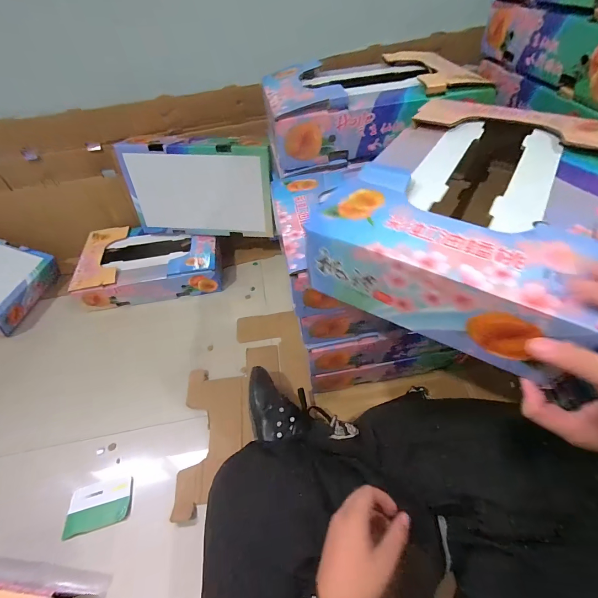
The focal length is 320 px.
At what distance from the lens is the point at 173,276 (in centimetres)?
89.3

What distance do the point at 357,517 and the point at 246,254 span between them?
827 millimetres

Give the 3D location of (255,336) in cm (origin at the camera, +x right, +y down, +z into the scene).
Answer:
(-11.5, 10.0, 84.8)

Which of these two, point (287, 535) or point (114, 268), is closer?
point (287, 535)

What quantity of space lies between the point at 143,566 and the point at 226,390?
1.044 feet

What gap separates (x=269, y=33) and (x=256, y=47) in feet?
0.15

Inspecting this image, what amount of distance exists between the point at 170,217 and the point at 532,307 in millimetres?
950

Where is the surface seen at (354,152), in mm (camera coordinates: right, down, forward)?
(106, -276, 604)

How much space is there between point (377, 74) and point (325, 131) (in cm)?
23.7

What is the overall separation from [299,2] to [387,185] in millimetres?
718

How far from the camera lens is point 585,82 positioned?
49.1 cm

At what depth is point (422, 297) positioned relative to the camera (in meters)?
0.28

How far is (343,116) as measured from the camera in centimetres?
55.9

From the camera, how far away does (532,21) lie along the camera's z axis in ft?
1.84

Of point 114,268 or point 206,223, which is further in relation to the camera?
point 206,223

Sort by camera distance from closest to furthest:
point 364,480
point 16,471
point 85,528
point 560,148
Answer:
point 560,148 < point 364,480 < point 85,528 < point 16,471

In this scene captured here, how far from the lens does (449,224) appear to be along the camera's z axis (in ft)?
0.93

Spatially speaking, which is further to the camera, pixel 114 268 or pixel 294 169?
pixel 114 268

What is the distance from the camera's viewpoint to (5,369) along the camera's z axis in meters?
0.93

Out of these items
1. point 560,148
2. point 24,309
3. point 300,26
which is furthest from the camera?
point 24,309

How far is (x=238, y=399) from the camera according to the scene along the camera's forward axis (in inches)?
27.91

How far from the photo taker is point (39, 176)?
0.95m

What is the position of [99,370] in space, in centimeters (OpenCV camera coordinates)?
(-67.8, 24.4, 108.7)
